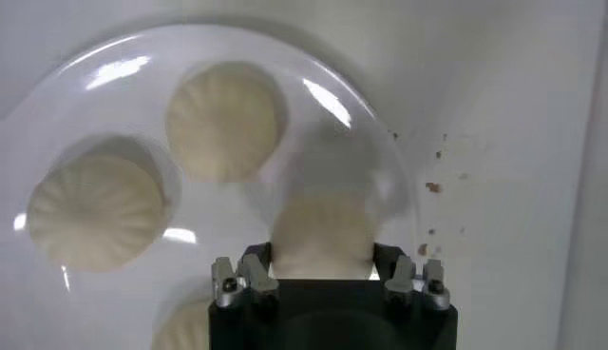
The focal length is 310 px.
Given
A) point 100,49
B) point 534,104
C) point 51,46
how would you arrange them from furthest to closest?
1. point 534,104
2. point 51,46
3. point 100,49

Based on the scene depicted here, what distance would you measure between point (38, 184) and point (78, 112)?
5.9 cm

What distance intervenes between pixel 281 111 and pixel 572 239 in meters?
0.30

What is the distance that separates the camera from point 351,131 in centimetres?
24.5

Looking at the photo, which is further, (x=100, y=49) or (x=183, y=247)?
(x=183, y=247)

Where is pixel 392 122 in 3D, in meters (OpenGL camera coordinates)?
(0.073, 0.047, -0.268)

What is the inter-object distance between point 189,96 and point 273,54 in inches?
2.72

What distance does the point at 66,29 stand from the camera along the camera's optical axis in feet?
0.76

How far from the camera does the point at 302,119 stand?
9.62 inches

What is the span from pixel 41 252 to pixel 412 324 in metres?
0.25

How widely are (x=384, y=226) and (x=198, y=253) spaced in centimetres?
15.3

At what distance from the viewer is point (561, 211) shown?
11.57 inches

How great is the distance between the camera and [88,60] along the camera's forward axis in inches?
8.23

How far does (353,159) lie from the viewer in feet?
0.83

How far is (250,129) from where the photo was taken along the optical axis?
24.0 centimetres

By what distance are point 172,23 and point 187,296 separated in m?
0.21

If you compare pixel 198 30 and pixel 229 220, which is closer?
pixel 198 30

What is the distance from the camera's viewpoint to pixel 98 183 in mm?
225

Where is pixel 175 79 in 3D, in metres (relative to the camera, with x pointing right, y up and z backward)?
(-0.096, 0.070, -0.225)

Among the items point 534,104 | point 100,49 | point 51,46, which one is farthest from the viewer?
point 534,104

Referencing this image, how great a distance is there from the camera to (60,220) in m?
0.22

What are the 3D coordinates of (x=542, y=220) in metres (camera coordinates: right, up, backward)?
(0.223, -0.041, -0.292)
